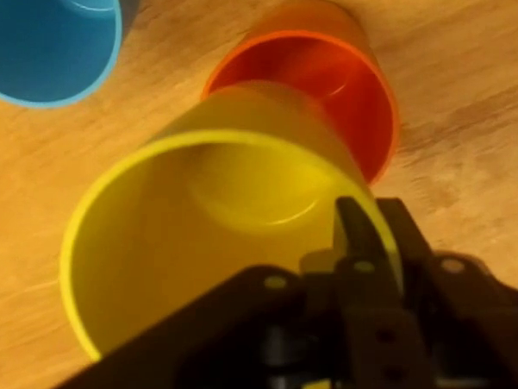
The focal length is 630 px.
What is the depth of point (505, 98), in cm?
31.4
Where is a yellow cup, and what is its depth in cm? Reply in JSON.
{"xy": [210, 205], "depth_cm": 21.0}
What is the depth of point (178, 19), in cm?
31.5
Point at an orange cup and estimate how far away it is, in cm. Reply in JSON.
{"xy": [309, 24], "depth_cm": 23.9}
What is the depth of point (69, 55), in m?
0.281
